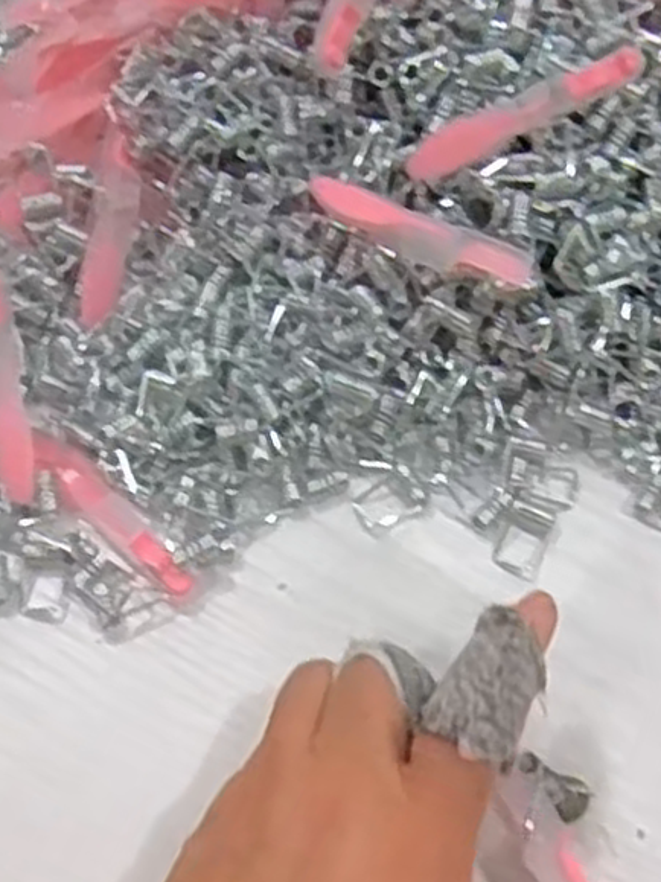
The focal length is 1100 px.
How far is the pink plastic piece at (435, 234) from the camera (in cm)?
35.1
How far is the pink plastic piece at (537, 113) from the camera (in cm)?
35.5
